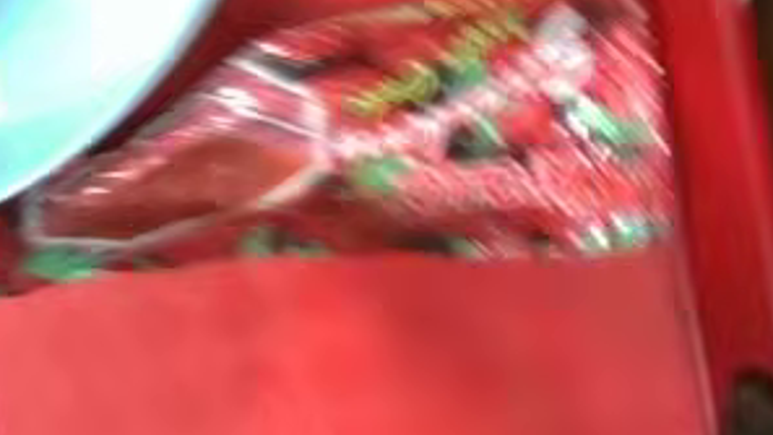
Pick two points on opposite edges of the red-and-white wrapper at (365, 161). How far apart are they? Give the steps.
True size ≈ 13.2 cm
Edge pixels: (17, 248), (666, 86)
Size in pixels = √((666 - 17)² + (248 - 86)²) = 669 px
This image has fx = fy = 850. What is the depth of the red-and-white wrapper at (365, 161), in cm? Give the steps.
Depth = focal length · true size / size in pixels = 850 · 13.2 / 669 = 16.8 cm
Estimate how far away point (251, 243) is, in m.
0.171
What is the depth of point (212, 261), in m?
0.173
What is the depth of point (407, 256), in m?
0.172
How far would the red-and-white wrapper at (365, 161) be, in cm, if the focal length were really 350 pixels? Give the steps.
Depth = focal length · true size / size in pixels = 350 · 13.2 / 669 = 6.9 cm
